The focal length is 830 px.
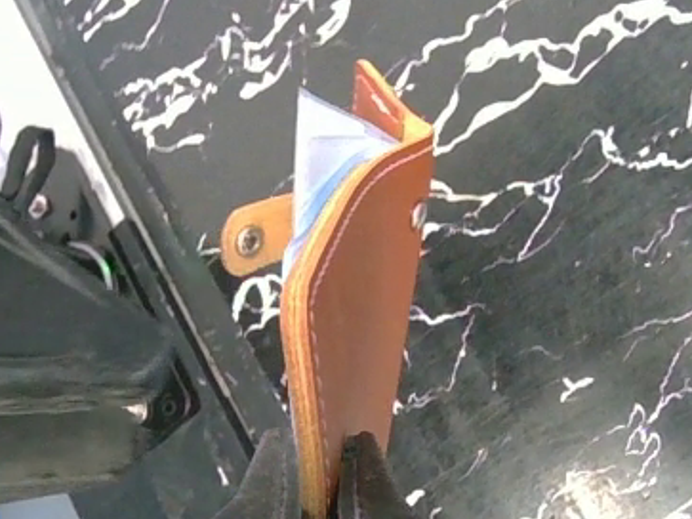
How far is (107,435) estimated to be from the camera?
0.144 metres

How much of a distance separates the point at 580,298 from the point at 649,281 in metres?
0.029

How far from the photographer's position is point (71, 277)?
0.131 metres

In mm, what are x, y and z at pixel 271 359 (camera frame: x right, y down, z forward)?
(-39, 53, 434)

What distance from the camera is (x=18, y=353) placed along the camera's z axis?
0.116m

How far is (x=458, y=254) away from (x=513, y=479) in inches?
4.22

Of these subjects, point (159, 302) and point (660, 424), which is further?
point (159, 302)

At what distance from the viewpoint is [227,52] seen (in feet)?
1.561

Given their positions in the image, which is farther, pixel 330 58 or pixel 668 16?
pixel 330 58

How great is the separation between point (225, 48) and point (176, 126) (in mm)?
53

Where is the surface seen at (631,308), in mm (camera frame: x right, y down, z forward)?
(122, 21, 353)

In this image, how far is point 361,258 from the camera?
11.9 cm

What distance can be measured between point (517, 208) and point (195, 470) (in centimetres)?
22.5

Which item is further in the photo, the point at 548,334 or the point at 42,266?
the point at 548,334

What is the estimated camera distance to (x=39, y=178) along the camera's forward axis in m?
0.524

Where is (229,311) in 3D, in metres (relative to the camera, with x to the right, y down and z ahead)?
(-0.064, 0.029, 0.451)

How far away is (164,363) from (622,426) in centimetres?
26.9

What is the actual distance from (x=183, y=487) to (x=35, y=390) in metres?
0.354

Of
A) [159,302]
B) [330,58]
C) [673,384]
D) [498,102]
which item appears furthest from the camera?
[159,302]

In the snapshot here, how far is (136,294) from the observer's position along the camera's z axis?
476 mm

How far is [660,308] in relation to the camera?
348mm

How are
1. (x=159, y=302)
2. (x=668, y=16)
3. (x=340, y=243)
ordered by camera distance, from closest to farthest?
(x=340, y=243) → (x=668, y=16) → (x=159, y=302)

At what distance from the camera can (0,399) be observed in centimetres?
11.7
